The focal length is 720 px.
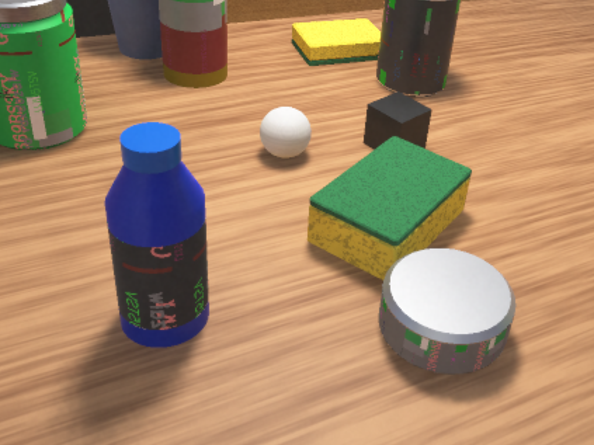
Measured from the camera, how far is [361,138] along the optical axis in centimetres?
64.7

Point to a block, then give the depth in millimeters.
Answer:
[396, 121], 596 millimeters

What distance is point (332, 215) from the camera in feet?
1.64

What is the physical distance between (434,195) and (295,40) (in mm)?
336

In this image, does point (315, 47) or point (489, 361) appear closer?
point (489, 361)

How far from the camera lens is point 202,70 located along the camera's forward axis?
69.4 centimetres

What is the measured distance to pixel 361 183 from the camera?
0.52 metres

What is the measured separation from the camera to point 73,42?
0.58 meters

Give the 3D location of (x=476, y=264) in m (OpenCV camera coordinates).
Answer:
(0.118, 0.028, 0.464)

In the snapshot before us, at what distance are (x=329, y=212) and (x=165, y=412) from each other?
6.54 inches

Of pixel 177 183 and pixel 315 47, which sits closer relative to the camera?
pixel 177 183

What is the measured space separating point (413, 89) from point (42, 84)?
0.33 meters

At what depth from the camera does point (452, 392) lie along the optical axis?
427 mm

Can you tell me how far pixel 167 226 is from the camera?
396mm

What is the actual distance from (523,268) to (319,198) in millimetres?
159

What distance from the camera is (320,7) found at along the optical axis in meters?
2.66

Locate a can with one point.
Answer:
[445,310]

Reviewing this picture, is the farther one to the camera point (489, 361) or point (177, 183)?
point (489, 361)

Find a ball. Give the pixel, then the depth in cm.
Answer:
[285, 132], 58.6 cm

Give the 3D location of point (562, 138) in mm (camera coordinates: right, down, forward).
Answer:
(256, -81, 664)
